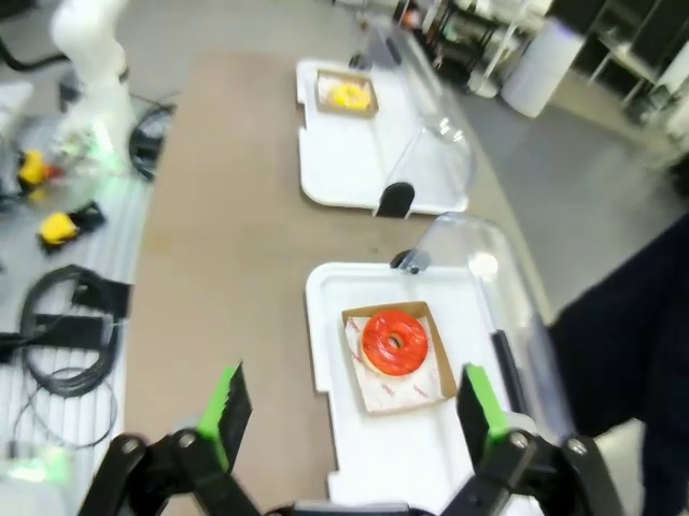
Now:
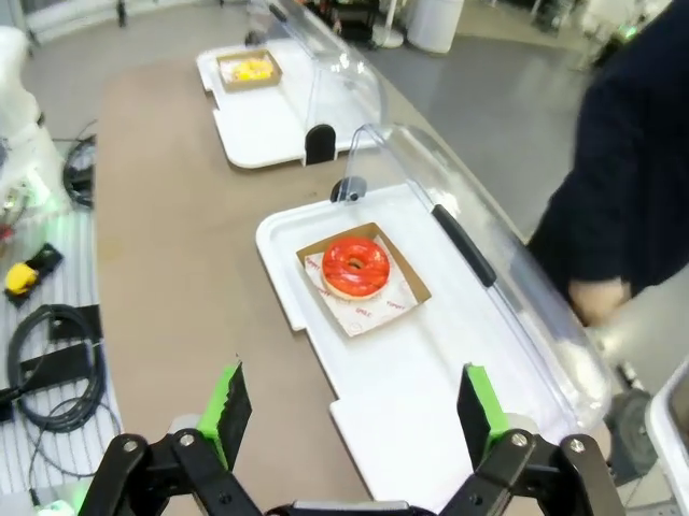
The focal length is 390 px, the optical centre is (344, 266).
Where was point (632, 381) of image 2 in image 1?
hidden
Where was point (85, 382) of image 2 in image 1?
[95, 356]
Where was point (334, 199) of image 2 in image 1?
[394, 265]
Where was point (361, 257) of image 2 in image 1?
[402, 335]
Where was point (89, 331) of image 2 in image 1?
[113, 308]
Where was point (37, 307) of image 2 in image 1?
[66, 264]
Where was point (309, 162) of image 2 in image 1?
[379, 214]
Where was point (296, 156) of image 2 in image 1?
[369, 205]
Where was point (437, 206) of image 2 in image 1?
[498, 333]
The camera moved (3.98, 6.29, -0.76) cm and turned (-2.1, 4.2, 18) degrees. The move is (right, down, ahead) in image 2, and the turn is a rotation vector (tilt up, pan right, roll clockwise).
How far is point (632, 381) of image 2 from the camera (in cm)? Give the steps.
Match in image 1: hidden, so can't triangulate
Estimated depth ≈ 144.6 cm
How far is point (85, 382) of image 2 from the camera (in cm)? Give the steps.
Match in image 1: (95, 356)
Lens distortion: too large to triangulate
Estimated depth ≈ 52.3 cm
